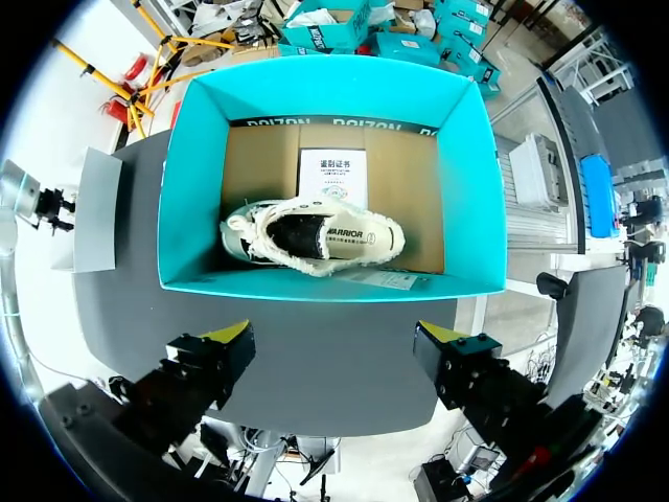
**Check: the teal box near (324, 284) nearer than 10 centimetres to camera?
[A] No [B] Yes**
A

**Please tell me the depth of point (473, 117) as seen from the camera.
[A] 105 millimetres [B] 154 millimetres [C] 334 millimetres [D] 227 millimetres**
D

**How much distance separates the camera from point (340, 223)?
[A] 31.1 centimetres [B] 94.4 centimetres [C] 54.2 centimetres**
A

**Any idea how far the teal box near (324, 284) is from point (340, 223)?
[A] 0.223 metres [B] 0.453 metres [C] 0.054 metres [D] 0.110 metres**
D

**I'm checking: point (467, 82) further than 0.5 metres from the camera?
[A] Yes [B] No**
B

